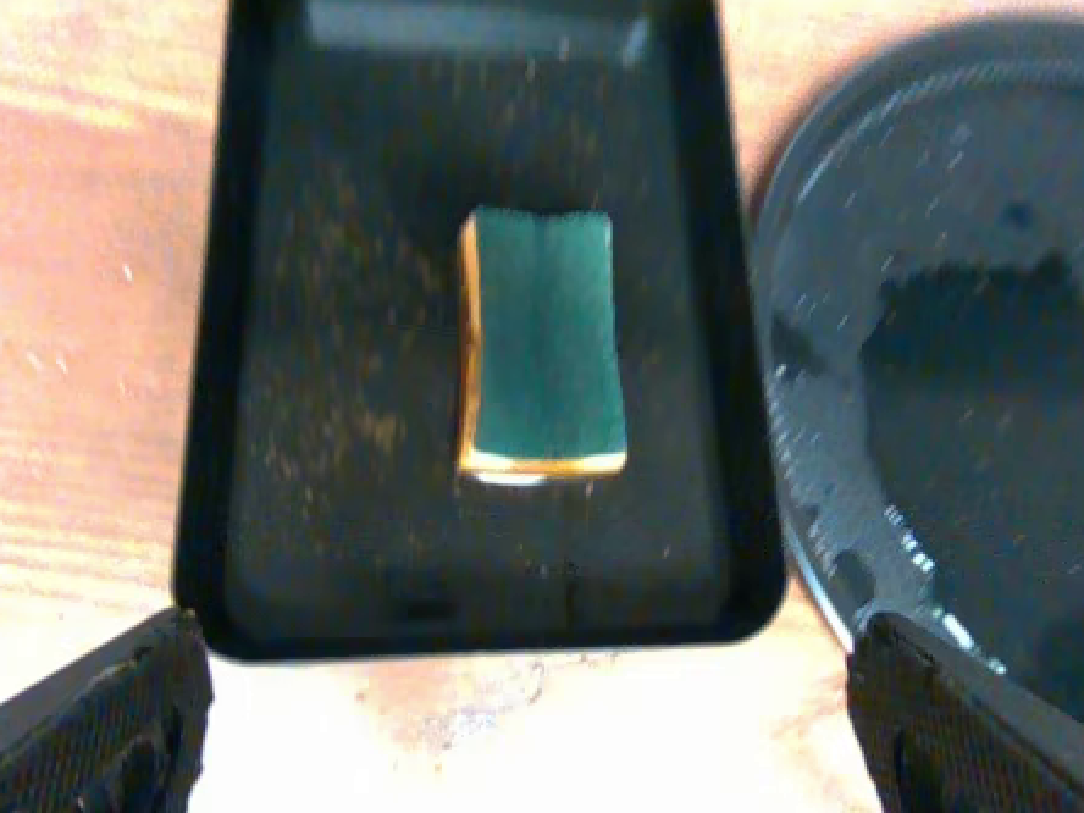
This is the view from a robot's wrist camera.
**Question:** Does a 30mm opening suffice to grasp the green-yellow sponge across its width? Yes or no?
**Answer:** no

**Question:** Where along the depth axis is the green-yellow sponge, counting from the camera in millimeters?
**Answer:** ~271mm

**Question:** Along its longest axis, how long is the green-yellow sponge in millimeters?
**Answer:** ~95mm

